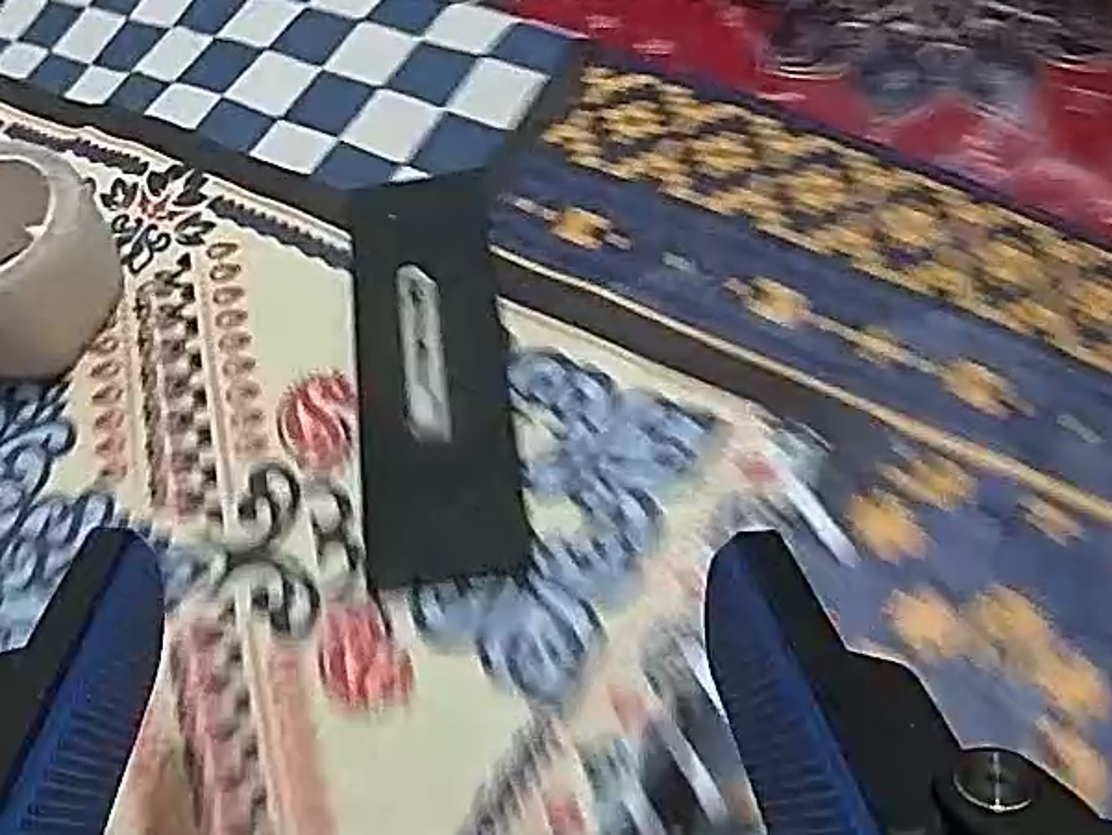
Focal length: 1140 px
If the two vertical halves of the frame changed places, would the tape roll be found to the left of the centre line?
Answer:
No.
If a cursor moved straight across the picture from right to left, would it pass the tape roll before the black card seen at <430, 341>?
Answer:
No.
